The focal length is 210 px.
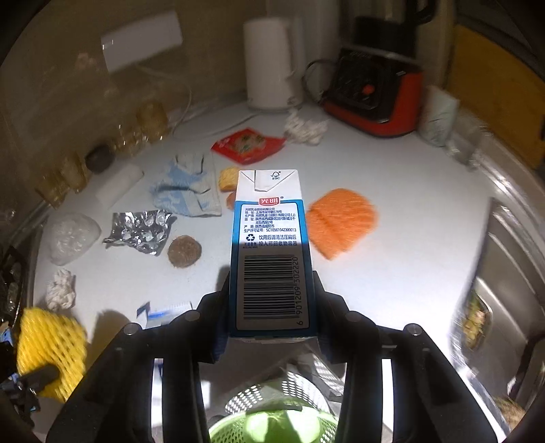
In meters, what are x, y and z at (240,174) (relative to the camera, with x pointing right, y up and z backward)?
(-0.021, 0.034, -0.138)

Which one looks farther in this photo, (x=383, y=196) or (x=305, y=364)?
(x=383, y=196)

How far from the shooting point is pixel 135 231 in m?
0.25

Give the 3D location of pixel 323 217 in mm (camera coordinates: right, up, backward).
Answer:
(55, 7, -219)

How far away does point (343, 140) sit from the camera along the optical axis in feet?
1.22

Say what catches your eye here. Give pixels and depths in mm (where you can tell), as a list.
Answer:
- orange foam net (341, 222)
- crumpled tissue (61, 293)
- blue-white wrapper (164, 312): 185 mm
- red packet (247, 145): 349 mm
- green basket (273, 419)
- foil blister sheet (140, 232): 253 mm

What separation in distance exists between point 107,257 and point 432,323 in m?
0.42

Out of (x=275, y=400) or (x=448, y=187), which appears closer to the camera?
(x=275, y=400)

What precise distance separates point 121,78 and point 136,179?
0.29m

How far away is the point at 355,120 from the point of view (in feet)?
1.25

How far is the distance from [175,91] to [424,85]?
0.62 m

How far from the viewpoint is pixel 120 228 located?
25.7 cm

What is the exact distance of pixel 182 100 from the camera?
0.46m

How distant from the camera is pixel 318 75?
43.7 cm

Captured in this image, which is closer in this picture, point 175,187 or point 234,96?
point 175,187

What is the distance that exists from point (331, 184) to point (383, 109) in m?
0.22

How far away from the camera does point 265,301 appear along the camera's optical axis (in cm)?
8.8

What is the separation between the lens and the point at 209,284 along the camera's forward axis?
0.20 meters
